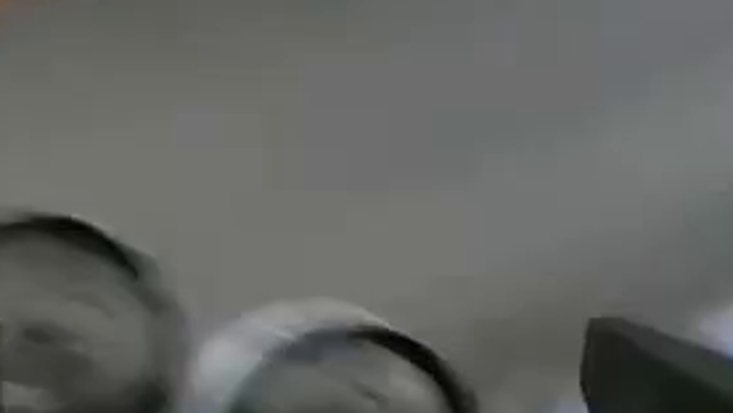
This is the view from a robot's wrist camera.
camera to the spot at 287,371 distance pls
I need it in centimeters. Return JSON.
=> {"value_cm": 15.6}
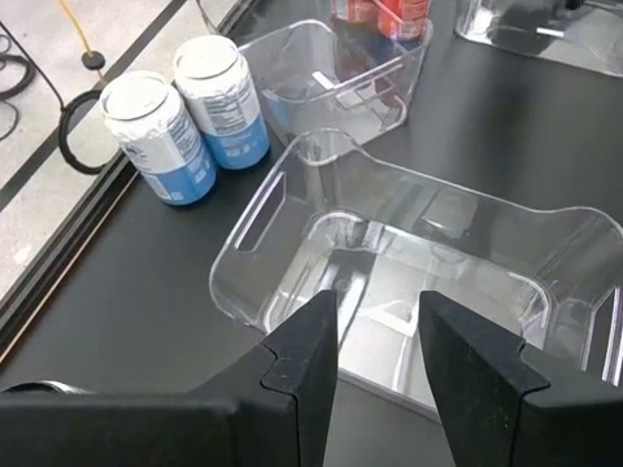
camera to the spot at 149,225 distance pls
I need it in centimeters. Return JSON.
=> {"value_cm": 44.2}
